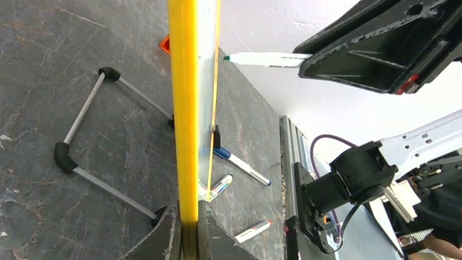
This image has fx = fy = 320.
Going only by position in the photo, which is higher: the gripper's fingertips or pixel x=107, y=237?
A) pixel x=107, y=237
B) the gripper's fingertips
B)
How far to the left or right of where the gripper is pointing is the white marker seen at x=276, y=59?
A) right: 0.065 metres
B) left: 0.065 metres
A)
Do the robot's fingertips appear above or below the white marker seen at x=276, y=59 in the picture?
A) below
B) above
A)
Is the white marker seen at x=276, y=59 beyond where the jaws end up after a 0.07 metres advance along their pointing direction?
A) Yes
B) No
A)
